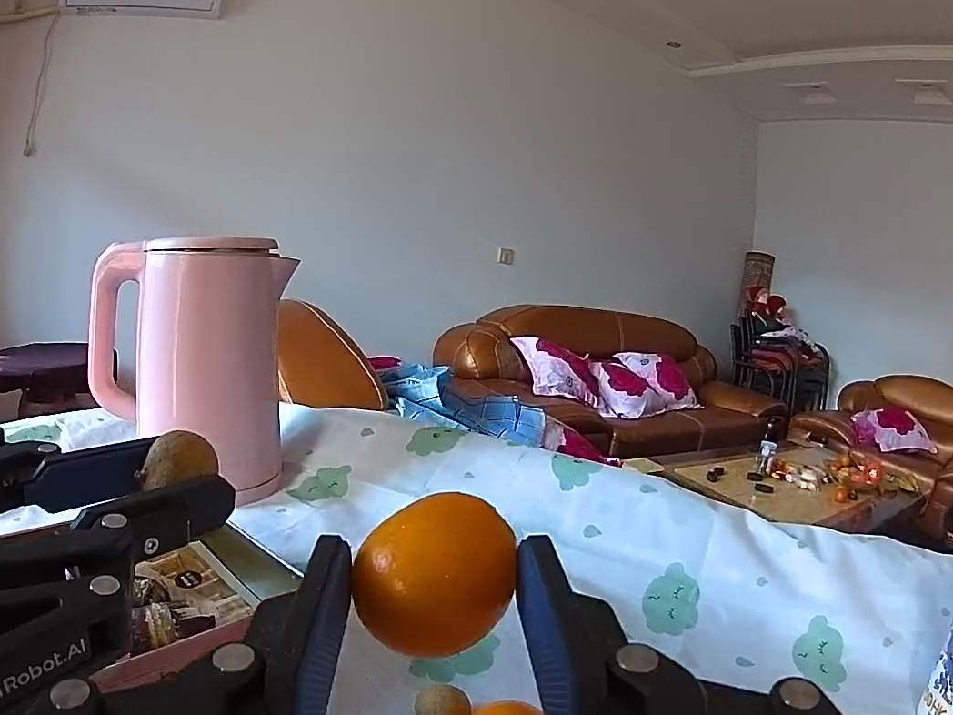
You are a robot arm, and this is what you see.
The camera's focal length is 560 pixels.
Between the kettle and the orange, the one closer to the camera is the orange.
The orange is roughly 39 mm across.
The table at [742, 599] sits 336 mm from the camera.
